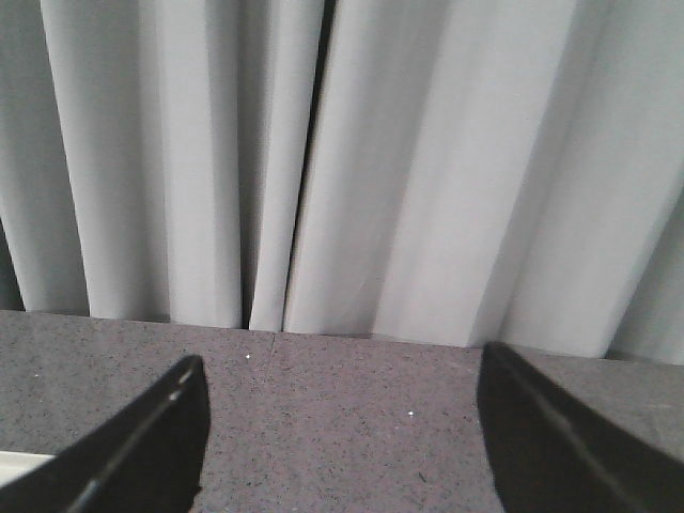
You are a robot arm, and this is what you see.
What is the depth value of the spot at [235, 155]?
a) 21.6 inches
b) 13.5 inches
a
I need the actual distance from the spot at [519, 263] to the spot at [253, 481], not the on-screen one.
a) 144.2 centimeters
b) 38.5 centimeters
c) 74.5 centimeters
b
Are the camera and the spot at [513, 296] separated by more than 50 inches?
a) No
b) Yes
a
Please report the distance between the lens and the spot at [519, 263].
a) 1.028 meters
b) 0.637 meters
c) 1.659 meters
b
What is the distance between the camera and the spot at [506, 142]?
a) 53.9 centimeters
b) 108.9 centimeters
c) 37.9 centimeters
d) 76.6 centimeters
a
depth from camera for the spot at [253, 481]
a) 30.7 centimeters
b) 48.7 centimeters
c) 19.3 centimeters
b
